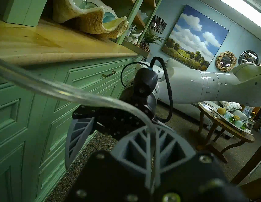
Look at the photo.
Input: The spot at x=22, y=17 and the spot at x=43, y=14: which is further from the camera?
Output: the spot at x=43, y=14
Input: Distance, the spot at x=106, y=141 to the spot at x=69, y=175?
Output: about 46.2 cm
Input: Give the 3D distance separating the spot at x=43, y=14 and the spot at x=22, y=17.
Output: about 39.4 cm
